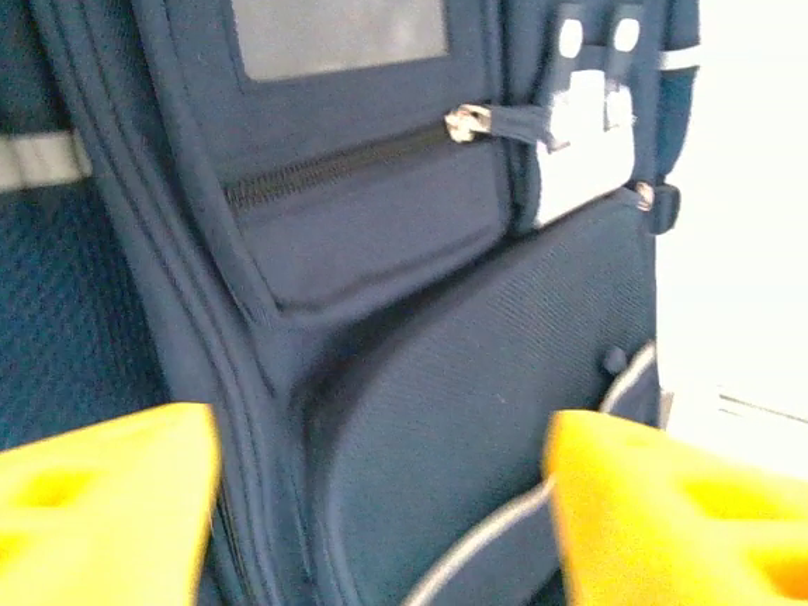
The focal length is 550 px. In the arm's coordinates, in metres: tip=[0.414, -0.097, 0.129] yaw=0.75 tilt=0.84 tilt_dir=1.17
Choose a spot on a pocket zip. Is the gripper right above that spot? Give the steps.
Pocket zip: pixel (467, 121)
Going straight down, the gripper lands at: (212, 350)
Offset right in the picture ≈ 0.098 m
Offset up in the picture ≈ 0.060 m
Picture right, in the arm's axes = (cos(yaw), sin(yaw)) = (cos(0.75), sin(0.75)) = (0.732, 0.682)
Picture up, in the arm's axes = (-sin(yaw), cos(yaw)) = (-0.682, 0.732)
Move = offset right · picture right + offset up · picture up = 0.098 · (0.732, 0.682) + 0.060 · (-0.682, 0.732) = (0.031, 0.111) m
Goal = tip + move = (0.414, -0.097) + (0.031, 0.111) = (0.445, 0.014) m
Distance to move = √(0.031² + 0.111²) = 0.115 m
Lined up (within 0.02 m)? 0.115 ≥ 0.02, so no
